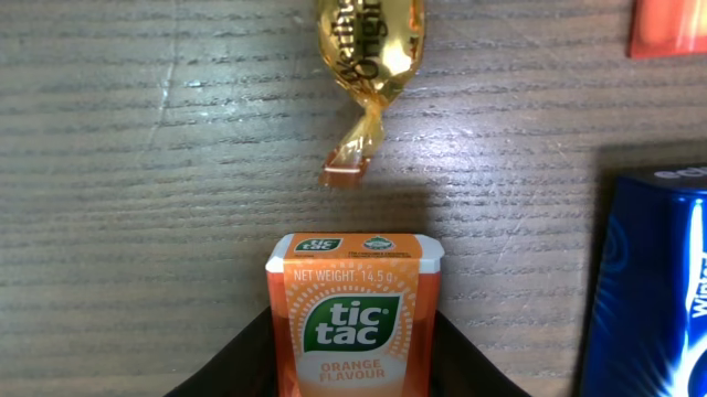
1. What is the distance between the camera and the spot at pixel (319, 130)? No need to be exact. Don't use digits.
seventy-nine millimetres
2. I'd like to know the distance between the spot at pixel (528, 228) and the spot at pixel (472, 351). No need to be exact. Don't use digits.
thirty-seven millimetres
3. Tell me if the spot at pixel (425, 113) is beyond 54 millimetres from the camera.
yes
4. Is the spot at pixel (472, 351) nearer to the camera than the spot at pixel (528, 228), or the other way round?
the spot at pixel (472, 351)
5. Checking: how far is the spot at pixel (162, 306) from my camera right now? No need to be exact. Don't use digits.
ninety millimetres
6. What's the depth to the spot at pixel (338, 165)? No need to be exact. Don't use digits.
eighty millimetres
7. Guess how far the spot at pixel (40, 245) is from the lens. No need to be exact. Don't use digits.
eighty-four millimetres
8. Please determine how far apart the spot at pixel (319, 130) and the spot at pixel (40, 245) are. No need to be exact. Don't use digits.
seventy-two millimetres
